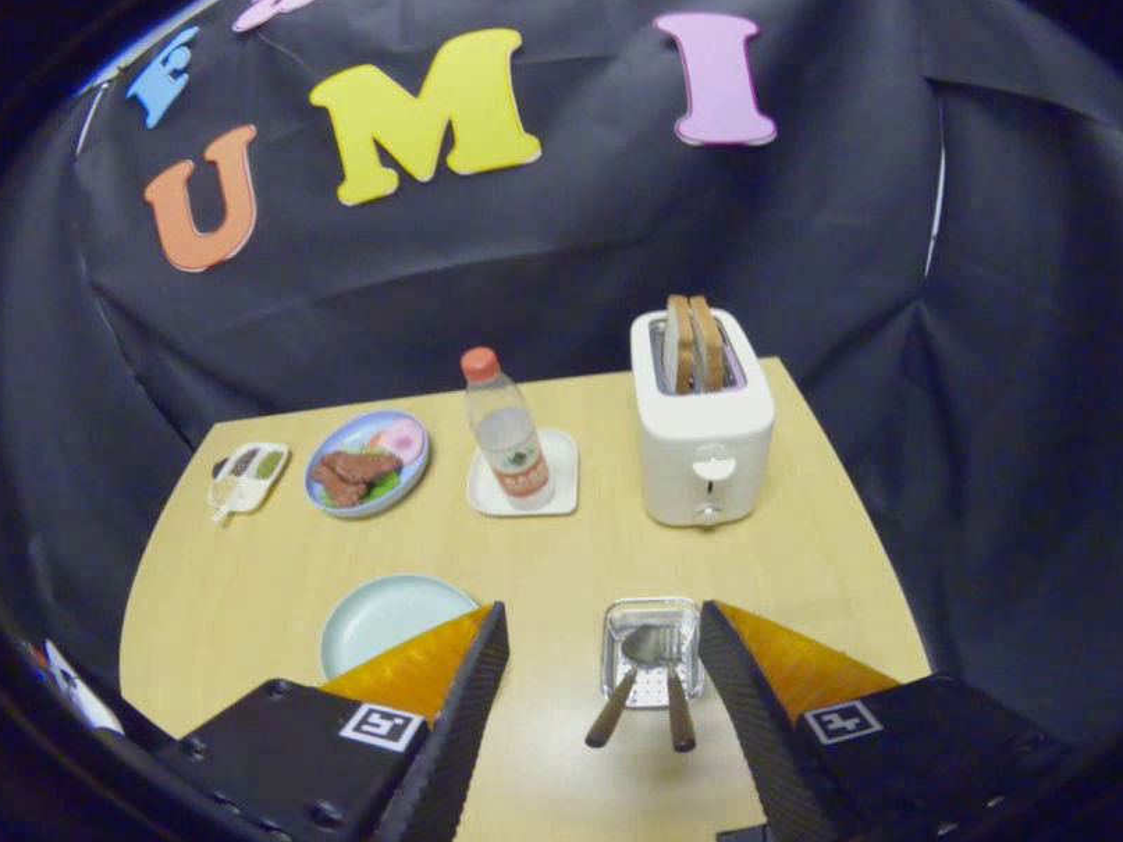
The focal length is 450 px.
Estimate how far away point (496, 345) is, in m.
0.780
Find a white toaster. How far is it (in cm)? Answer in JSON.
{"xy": [707, 427], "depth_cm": 34.9}
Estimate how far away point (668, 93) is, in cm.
50.0
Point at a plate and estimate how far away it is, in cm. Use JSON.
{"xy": [398, 606], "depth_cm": 39.1}
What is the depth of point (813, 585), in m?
0.375
